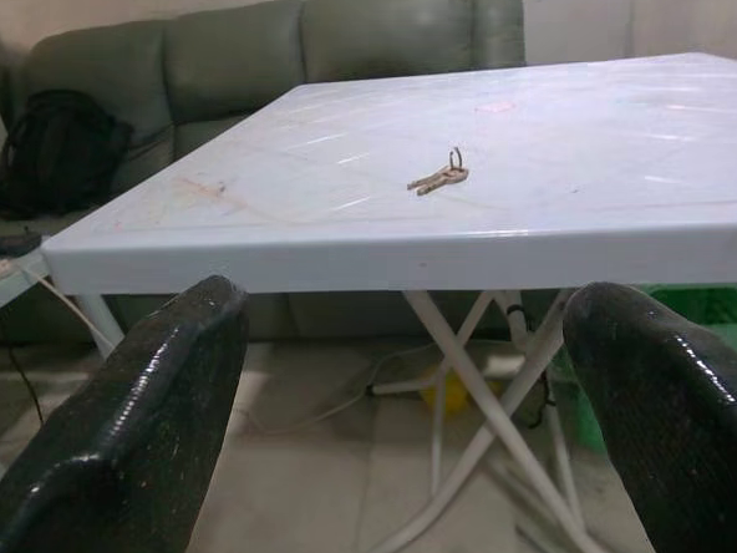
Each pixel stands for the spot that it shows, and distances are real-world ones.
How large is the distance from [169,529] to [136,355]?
0.91 inches

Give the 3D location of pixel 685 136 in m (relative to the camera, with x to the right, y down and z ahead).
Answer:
(0.281, -0.124, 0.449)

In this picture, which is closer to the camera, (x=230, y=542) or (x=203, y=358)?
(x=203, y=358)

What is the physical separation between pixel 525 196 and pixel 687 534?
324mm

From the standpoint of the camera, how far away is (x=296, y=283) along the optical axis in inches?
13.98

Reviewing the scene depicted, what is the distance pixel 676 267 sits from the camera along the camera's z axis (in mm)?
306

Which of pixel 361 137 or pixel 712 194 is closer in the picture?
pixel 712 194

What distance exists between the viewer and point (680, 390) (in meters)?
0.067

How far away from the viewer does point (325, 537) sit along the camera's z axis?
928 millimetres

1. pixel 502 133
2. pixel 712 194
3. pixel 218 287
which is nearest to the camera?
pixel 218 287

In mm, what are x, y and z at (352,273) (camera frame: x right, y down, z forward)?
(-11, -2, 344)

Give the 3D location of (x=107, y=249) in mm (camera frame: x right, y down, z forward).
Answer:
(-197, -20, 382)

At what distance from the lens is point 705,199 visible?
325 mm

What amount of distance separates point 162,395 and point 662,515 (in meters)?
0.070

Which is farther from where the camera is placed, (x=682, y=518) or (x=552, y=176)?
(x=552, y=176)

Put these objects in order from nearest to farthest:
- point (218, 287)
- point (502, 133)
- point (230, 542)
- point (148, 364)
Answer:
1. point (148, 364)
2. point (218, 287)
3. point (502, 133)
4. point (230, 542)

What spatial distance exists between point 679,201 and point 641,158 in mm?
98

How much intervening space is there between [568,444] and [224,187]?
2.956 ft

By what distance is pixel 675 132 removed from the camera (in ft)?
1.522

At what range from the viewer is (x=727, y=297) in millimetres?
885

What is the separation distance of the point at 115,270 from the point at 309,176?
18.9 cm

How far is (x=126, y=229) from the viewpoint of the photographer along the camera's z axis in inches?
16.26

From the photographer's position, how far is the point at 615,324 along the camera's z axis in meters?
0.084
